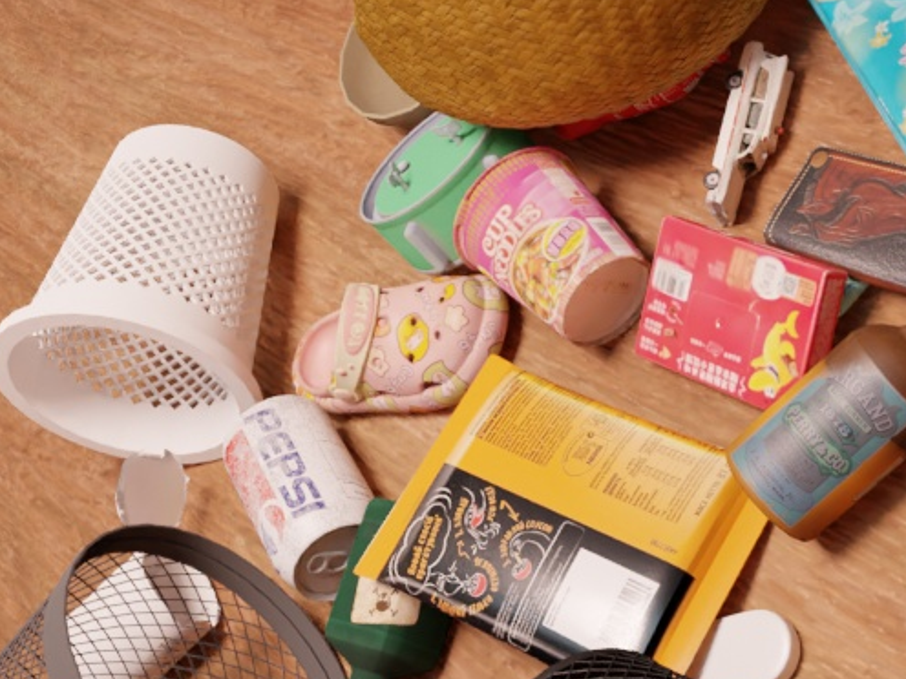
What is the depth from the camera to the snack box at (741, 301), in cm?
97.6
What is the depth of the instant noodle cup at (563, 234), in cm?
106.4
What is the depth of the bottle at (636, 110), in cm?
111.8
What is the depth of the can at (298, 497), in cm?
112.3
